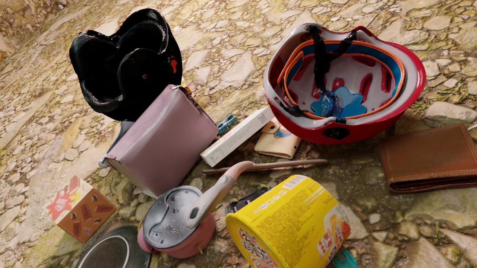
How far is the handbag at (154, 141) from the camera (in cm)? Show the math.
Endpoints: (199, 104), (130, 182)
Actual size ≈ 20.7 cm
Size in pixels = √((199 − 130)² + (182 − 104)²) = 104 px
Focal length ≈ 340 px
Distance from the camera = focal length × actual size / size in pixels = 340 × 20.7 / 104 = 67.7 cm
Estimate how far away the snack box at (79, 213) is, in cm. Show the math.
Endpoints: (57, 191), (98, 228)
Actual size ≈ 11.5 cm
Size in pixels = √((98 − 57)² + (228 − 191)²) = 55 px
Distance from the camera = focal length × actual size / size in pixels = 340 × 11.5 / 55 = 71.1 cm
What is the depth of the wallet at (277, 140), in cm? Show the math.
Endpoints: (261, 131), (297, 149)
Actual size ≈ 7.7 cm
Size in pixels = √((297 − 261)² + (149 − 131)²) = 40 px
Distance from the camera = focal length × actual size / size in pixels = 340 × 7.7 / 40 = 65.5 cm
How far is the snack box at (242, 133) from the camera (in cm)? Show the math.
Endpoints: (205, 161), (270, 109)
Actual size ≈ 16.6 cm
Size in pixels = √((270 − 205)² + (161 − 109)²) = 83 px
Distance from the camera = focal length × actual size / size in pixels = 340 × 16.6 / 83 = 68.0 cm
